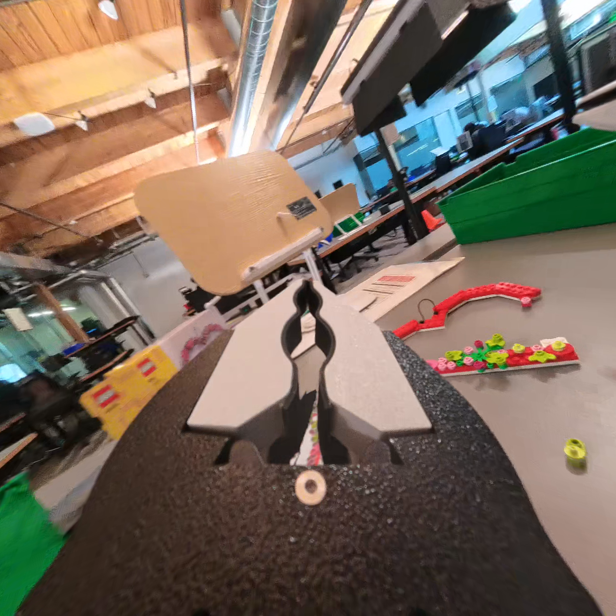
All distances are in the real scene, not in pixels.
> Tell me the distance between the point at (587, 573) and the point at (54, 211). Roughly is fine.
253 inches
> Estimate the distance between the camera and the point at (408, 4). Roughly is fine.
16 inches
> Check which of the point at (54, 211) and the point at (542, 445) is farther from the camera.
The point at (54, 211)
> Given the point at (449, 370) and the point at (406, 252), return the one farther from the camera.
The point at (406, 252)
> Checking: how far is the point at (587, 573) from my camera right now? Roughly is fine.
4 inches
